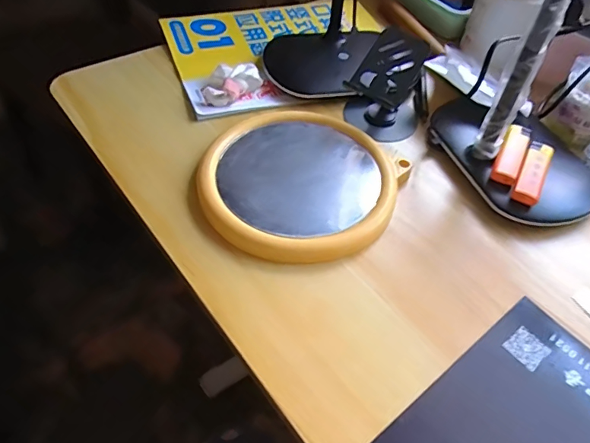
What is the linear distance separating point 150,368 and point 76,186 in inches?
22.49

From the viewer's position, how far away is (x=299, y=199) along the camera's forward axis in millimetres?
418

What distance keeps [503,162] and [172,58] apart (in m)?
0.395

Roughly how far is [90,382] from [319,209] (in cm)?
102.9

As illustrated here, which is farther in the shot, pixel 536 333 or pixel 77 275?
pixel 77 275

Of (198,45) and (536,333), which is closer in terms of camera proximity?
(536,333)

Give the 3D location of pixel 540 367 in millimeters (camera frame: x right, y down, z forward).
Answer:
(184, 109, 340)

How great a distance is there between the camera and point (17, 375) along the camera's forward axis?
45.93 inches

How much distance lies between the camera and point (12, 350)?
119.4cm

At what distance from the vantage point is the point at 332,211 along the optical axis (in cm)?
41.3

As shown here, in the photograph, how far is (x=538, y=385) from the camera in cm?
33.1

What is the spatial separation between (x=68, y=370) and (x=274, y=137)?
1008 mm

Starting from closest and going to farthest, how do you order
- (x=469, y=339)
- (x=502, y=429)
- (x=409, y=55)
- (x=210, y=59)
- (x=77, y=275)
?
(x=502, y=429) < (x=469, y=339) < (x=409, y=55) < (x=210, y=59) < (x=77, y=275)

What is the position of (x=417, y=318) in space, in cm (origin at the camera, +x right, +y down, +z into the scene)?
(9.8, 7.7, 36.7)

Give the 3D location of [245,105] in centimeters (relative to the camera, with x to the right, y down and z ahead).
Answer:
(-5.4, -12.9, 51.9)

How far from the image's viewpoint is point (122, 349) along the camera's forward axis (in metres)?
1.231

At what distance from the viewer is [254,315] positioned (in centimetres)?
35.4

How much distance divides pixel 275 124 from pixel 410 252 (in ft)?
0.638

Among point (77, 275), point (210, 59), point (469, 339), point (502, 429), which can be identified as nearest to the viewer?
point (502, 429)

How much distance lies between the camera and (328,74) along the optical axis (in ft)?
1.780

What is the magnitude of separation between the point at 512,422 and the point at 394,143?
29.4cm

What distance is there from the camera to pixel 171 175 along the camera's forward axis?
0.446 m

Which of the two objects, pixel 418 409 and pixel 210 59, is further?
pixel 210 59
